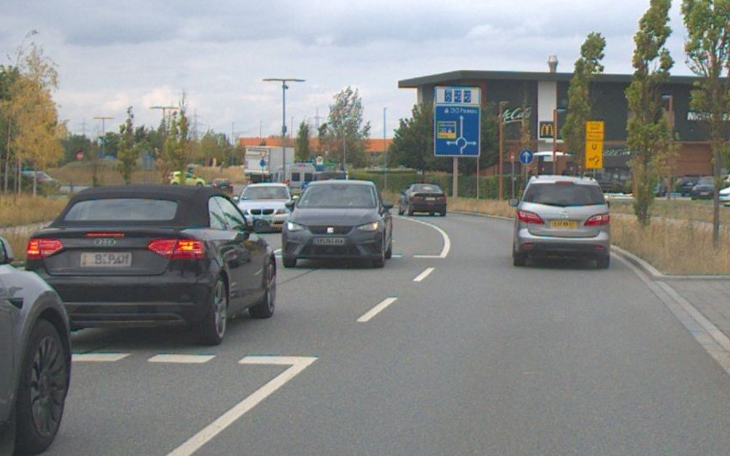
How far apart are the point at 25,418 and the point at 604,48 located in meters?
42.0

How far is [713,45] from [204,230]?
16.1 metres

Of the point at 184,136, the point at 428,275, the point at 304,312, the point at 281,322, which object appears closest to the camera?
the point at 281,322

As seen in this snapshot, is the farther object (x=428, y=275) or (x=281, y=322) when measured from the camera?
(x=428, y=275)

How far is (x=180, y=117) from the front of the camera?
66.5m

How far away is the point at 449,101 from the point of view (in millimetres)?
74632

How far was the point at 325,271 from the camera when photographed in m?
23.1

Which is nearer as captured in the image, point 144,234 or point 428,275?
point 144,234

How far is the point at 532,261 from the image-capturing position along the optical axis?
26248 mm

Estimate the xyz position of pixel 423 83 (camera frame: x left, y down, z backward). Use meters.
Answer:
(-3.13, -7.34, -74.29)

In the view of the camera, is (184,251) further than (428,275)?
No

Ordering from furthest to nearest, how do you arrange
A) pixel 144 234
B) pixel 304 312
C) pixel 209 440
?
pixel 304 312 → pixel 144 234 → pixel 209 440

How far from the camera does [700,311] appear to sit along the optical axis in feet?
54.2

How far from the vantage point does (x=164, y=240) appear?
12.4 metres

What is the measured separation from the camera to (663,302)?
1789 cm

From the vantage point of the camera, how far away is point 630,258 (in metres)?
27.8

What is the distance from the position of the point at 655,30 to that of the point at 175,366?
2722 cm

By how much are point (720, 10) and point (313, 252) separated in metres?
8.91

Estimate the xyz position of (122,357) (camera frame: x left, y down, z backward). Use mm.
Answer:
(2026, 1037, -12156)

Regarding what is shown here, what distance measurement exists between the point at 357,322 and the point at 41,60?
2164 inches

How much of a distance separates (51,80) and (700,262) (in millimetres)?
49315

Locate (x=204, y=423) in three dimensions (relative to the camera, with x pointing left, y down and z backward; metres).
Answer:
(0.98, 1.15, -8.89)

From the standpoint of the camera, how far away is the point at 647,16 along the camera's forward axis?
36629mm
